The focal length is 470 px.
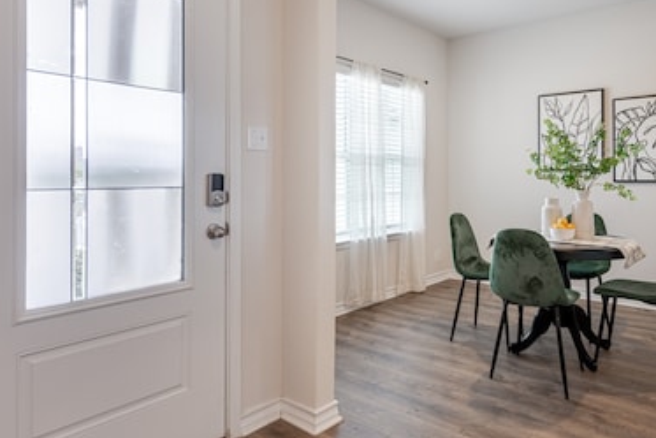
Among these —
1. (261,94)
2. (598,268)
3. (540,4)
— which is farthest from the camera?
(540,4)

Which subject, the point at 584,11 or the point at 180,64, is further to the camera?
the point at 584,11

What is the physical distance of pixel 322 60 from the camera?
215 cm

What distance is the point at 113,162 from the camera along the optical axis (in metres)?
1.83

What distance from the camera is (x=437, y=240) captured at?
530 centimetres

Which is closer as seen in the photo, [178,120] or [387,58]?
[178,120]

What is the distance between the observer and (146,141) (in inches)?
75.2

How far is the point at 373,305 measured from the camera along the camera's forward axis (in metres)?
4.47

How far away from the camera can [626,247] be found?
2.73m

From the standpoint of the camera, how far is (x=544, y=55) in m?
4.43

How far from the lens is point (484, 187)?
5030 mm

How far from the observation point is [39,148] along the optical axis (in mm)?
1661

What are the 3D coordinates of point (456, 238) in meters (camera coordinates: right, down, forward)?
(0.94, 0.13, 3.36)

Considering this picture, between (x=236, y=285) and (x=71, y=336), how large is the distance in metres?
0.65

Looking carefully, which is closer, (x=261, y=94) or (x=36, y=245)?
(x=36, y=245)

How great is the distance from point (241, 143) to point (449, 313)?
2.65m

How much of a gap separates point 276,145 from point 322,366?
3.53 ft

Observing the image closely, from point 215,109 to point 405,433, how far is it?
1690mm

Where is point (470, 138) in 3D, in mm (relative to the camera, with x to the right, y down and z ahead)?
(1618, -922, 5106)

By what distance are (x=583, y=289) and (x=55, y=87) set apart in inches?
175

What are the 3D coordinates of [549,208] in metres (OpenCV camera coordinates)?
(1.52, -0.08, 3.08)

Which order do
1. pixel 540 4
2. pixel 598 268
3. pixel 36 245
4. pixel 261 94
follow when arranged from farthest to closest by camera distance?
pixel 540 4 → pixel 598 268 → pixel 261 94 → pixel 36 245

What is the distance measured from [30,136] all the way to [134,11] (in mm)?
603
